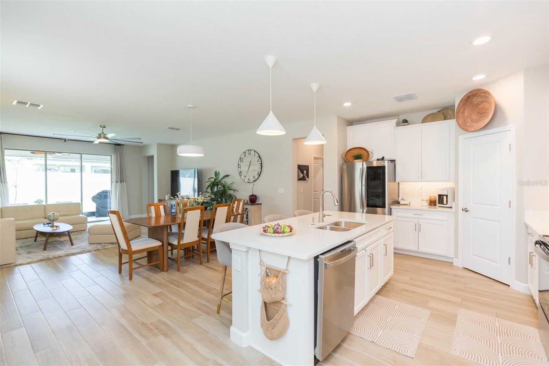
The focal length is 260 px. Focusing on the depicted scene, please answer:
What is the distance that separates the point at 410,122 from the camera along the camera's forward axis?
4980 millimetres

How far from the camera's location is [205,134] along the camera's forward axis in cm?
706

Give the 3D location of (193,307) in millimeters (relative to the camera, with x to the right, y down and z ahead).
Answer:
(-877, 1345, 2783)

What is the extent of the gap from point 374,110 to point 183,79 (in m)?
3.33

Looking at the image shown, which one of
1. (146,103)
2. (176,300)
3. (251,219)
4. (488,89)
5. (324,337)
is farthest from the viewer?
(251,219)

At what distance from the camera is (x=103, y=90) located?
11.8 ft

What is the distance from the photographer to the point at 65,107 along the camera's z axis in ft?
14.5

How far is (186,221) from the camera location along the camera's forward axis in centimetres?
392

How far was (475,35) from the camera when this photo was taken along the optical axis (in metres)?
2.30

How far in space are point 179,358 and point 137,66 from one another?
2.91m

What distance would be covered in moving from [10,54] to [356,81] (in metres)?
3.77

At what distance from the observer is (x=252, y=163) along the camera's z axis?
6.47 m

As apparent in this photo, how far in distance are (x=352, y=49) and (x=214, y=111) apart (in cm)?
295

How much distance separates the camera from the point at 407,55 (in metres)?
2.66

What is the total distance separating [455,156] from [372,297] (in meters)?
2.64

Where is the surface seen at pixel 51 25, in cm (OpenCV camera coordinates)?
(-183, -129, 212)

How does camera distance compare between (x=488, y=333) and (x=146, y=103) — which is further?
(x=146, y=103)

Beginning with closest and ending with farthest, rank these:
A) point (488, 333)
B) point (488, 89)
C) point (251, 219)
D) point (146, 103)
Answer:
1. point (488, 333)
2. point (488, 89)
3. point (146, 103)
4. point (251, 219)

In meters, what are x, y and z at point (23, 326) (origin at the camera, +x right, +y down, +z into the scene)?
(-2.36, 1.35, 2.42)

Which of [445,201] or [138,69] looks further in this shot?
[445,201]

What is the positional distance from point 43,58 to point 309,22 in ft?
8.96

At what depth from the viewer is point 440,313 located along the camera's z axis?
2617 mm

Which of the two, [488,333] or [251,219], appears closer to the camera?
[488,333]
